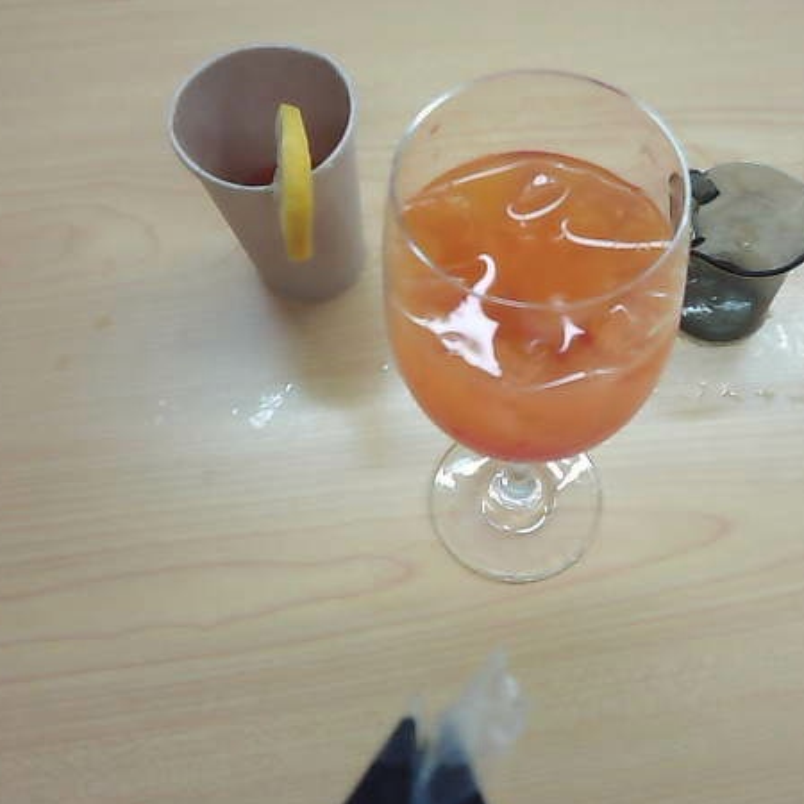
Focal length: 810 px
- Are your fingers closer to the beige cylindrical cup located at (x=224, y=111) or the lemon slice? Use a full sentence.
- Of the beige cylindrical cup and the lemon slice, the fingers are closer to the lemon slice.
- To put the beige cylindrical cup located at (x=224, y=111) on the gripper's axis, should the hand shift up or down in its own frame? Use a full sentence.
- In the end effector's frame, the vertical direction toward the beige cylindrical cup located at (x=224, y=111) is up.
